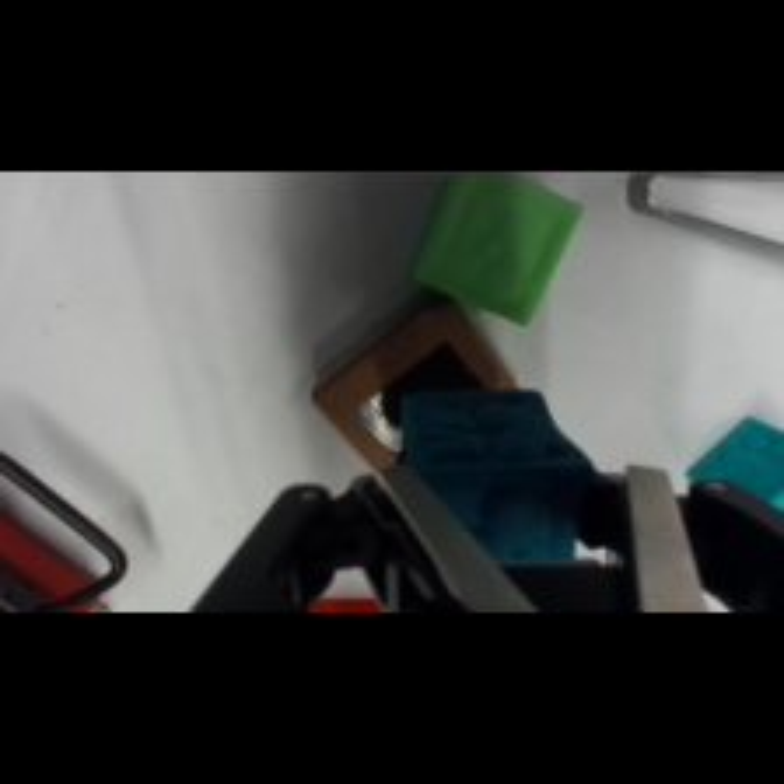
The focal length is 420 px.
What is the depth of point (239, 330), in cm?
24.1
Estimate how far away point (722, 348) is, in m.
0.261
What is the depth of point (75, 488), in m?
0.263
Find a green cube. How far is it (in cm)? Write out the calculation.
Pixel: (495, 239)
Edge pixels: (435, 214), (556, 269)
Apparent size = √((556 - 435)² + (269 - 214)²) = 133 px
Real size ≈ 6.0 cm
Distance = focal length × real size / apparent size = 420 × 6.0 / 133 = 18.9 cm
